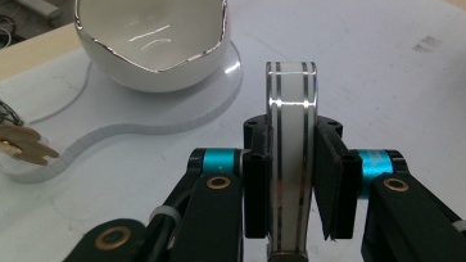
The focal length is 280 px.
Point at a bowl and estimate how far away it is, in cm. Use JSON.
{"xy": [152, 26], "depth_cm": 30.1}
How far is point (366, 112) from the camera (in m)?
0.315
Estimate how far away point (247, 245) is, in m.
0.224
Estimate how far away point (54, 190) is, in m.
0.238
